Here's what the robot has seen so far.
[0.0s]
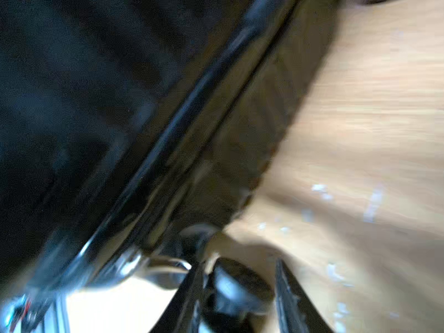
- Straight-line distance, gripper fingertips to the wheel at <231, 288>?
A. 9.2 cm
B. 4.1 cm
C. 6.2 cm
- B
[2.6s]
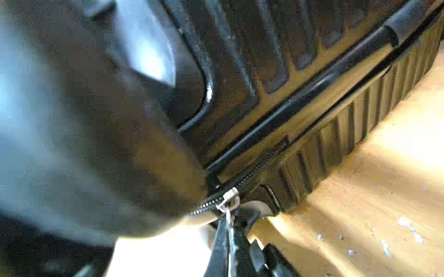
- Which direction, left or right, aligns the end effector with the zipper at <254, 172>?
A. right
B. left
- A
